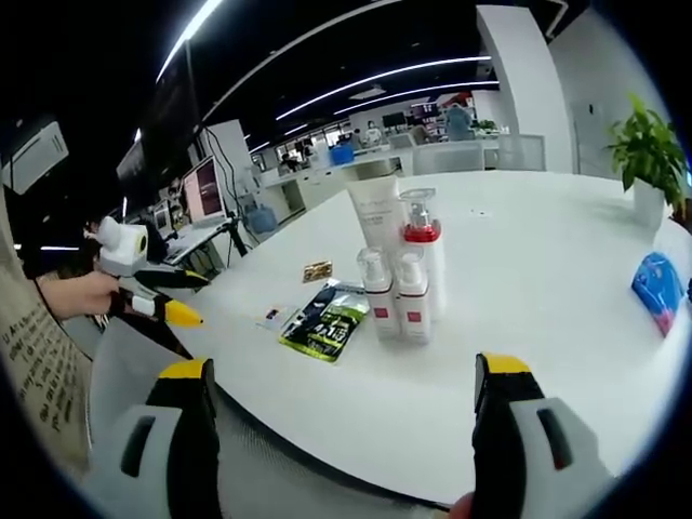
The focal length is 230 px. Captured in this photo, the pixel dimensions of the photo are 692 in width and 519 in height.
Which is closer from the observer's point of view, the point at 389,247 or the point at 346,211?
the point at 389,247

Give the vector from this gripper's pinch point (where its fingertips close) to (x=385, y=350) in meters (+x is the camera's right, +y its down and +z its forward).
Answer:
(0.039, 0.057, 0.131)

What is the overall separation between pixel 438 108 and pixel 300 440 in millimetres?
5196

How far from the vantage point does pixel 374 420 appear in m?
0.183

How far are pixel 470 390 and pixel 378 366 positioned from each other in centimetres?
11.0

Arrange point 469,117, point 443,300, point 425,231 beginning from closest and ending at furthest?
point 425,231
point 443,300
point 469,117

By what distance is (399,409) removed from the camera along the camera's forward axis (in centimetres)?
18.6

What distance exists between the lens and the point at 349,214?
0.784 metres

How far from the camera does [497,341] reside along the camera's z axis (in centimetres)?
20.9

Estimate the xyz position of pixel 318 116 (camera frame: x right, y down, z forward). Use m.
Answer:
(-0.642, -3.554, 4.850)

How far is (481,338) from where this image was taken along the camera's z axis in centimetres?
22.2

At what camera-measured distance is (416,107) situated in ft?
13.000

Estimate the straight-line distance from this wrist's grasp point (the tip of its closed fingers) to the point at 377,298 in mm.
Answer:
115

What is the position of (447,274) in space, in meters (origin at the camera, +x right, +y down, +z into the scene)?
(0.169, 0.025, 0.348)

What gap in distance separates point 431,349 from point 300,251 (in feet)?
1.502

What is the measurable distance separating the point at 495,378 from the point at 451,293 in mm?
260

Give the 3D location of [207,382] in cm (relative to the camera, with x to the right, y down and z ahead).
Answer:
(-6.1, 5.5, 7.6)

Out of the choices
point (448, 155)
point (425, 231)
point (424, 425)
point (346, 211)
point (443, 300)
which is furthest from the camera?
point (448, 155)

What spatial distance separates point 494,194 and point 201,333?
887 millimetres

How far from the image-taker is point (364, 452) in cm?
15.3

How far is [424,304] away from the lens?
215 mm

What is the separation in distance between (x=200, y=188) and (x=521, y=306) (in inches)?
38.27

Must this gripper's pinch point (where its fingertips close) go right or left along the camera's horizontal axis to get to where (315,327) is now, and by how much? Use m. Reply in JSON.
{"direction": "left", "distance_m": 0.054}

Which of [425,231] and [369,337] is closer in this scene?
[425,231]

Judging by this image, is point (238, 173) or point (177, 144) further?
point (238, 173)

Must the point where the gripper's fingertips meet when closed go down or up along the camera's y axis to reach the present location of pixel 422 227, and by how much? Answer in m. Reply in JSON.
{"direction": "up", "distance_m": 0.088}

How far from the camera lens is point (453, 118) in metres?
2.950
